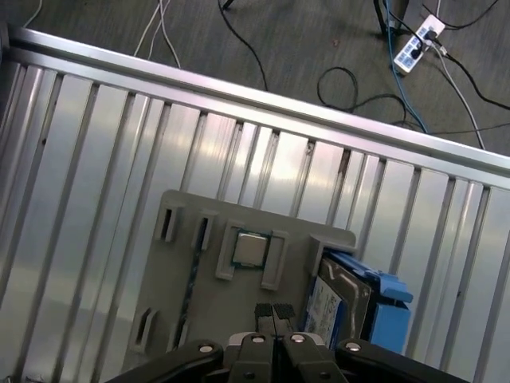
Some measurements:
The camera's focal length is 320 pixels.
Which half of the frame is the worse place to drop a tool that must not touch the disk, right or left?
right

Would a gripper moving from the small square chip seen at column 251, row 250 to the power strip need to go rightward in the frame?
yes

If you ran a tape measure from the lens to each object, which of the disk or the power strip would give the smaller reading?
the disk

Looking at a transparency of this image from its reverse side, is the power strip to the left or right?
left

Scanning this photo from bottom to top, which do you reach first, the power strip or the small square chip seen at column 251, row 250?
the small square chip

Of the disk and the small square chip seen at column 251, row 250, how many sit further left in the photo than the small square chip seen at column 251, row 250: none or one?
none

